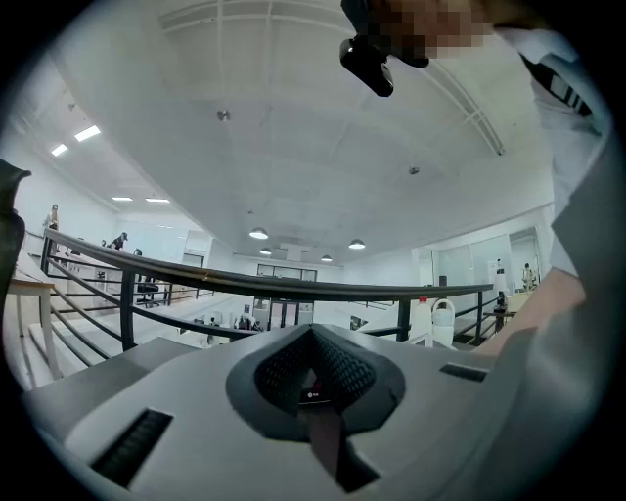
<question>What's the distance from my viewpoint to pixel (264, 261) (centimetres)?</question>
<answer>686.6cm from the camera.</answer>
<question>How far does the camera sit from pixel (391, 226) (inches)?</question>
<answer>182.5in from the camera.</answer>
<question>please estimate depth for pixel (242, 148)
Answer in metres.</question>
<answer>It's 2.582m away.</answer>
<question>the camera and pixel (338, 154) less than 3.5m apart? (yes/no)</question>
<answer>Yes.</answer>
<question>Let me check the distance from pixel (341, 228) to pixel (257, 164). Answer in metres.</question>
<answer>About 3.838m.</answer>
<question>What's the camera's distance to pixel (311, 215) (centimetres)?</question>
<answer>Close to 511.8cm.</answer>
